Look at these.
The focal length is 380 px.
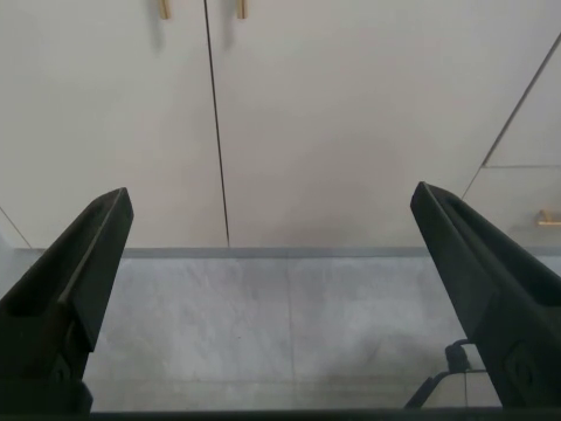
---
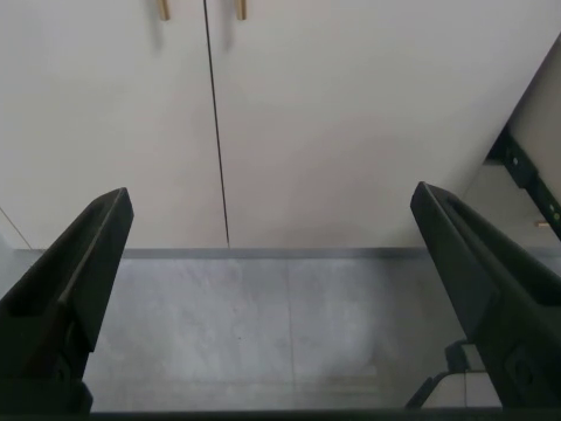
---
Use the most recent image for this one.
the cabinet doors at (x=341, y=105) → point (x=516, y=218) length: 41 cm.
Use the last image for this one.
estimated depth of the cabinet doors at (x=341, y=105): 51 cm.
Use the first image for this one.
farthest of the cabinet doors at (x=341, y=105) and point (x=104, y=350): Point (x=104, y=350).
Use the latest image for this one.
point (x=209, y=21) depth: 42 cm.
